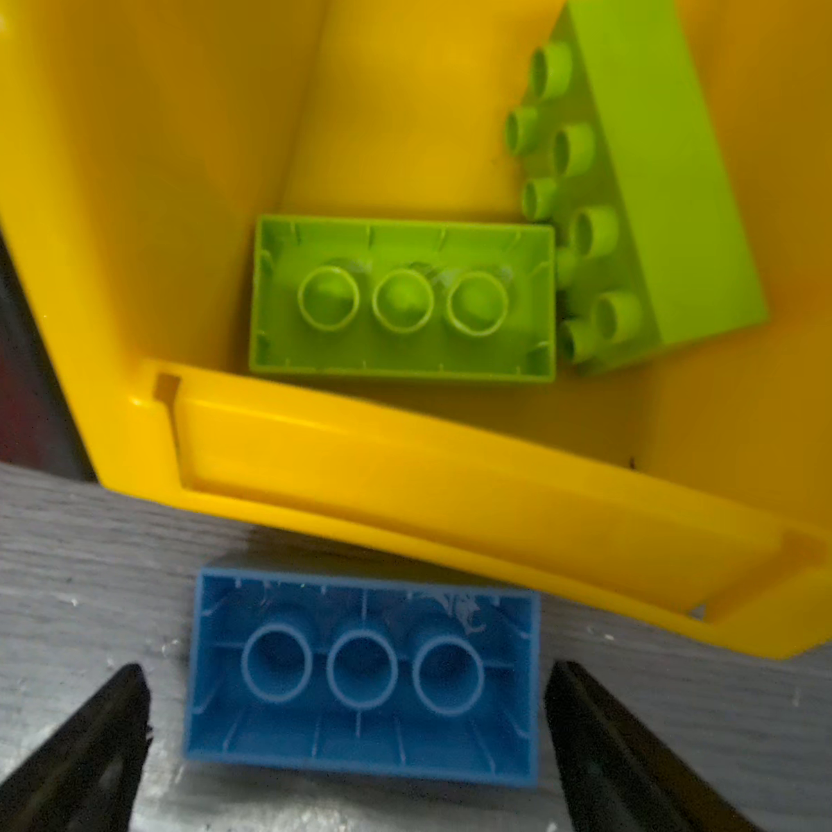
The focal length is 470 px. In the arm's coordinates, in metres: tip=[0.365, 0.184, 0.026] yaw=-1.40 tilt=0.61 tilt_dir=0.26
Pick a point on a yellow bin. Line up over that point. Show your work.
Yellow bin: at (435, 475)
Spot straight below the gripper: (351, 684)
Error right in the image ≈ 0.015 m
Error up in the image ≈ 0.038 m
Image right, in the arm's axes = (cos(yaw), sin(yaw)) = (cos(-1.40), sin(-1.40)) = (0.170, -0.985)
Image up, in the arm's axes = (-sin(yaw), cos(yaw)) = (0.985, 0.170)
Move = error right × image right + error up × image up = 0.015 × (0.170, -0.985) + 0.038 × (0.985, 0.170) = (0.040, -0.008) m
Goal = tip + move = (0.365, 0.184) + (0.040, -0.008) = (0.405, 0.176) m
Length of the move = √(0.040² + (-0.008)²) = 0.041 m
Lined up before the move (within 0.02 m)? 0.041 ≥ 0.02, so no
